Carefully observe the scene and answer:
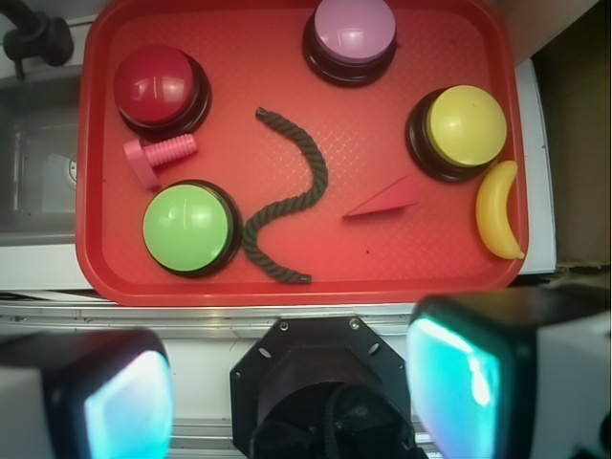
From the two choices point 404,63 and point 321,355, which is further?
point 404,63

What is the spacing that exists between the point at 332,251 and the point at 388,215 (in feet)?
0.203

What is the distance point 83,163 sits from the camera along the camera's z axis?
0.925 ft

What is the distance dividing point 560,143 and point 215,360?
1.306 feet

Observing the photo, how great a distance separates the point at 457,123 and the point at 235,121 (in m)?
0.194

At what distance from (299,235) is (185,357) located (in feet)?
0.499

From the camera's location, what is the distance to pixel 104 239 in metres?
0.291

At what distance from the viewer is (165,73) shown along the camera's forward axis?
263 mm

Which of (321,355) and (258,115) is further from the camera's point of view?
(258,115)

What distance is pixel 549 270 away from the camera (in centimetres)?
30.0

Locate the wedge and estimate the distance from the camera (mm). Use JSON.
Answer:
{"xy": [383, 202], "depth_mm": 263}

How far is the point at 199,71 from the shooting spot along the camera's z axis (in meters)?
0.281

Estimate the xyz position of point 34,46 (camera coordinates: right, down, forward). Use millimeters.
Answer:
(-250, -183, 275)

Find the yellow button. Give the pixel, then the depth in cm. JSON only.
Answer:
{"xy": [466, 125], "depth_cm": 25.5}

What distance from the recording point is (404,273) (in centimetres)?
28.9

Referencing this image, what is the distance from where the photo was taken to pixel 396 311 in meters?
0.279

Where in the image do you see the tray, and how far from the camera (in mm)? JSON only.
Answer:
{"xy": [97, 192], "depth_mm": 289}

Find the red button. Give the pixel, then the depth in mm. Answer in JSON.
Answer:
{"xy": [155, 84], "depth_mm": 262}

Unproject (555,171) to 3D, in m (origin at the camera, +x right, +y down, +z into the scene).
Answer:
(0.269, -0.063, 0.299)

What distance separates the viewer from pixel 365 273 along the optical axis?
0.288 meters
